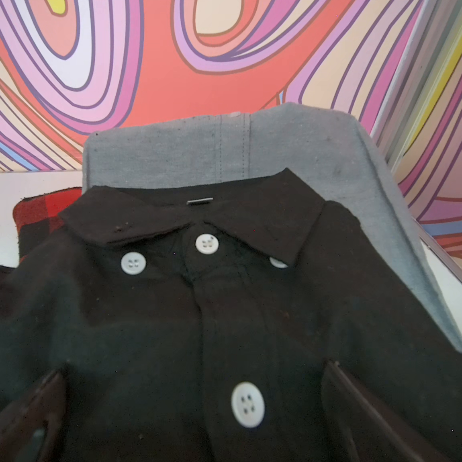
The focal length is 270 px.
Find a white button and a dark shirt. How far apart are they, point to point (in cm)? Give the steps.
White button: at (248, 404), depth ≈ 9.2 cm
Dark shirt: at (156, 338), depth ≈ 10.4 cm
Gap in the image plane ≈ 3.7 cm
Depth gap = 10.4 − 9.2 = 1.2 cm
Total distance = √(gap in the image plane² + depth gap²) = √(3.7² + 1.2²) = 3.9 cm
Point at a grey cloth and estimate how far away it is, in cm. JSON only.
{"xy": [205, 150], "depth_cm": 23.0}
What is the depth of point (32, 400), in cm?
7.4
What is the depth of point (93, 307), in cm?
11.6
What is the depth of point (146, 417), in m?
0.091
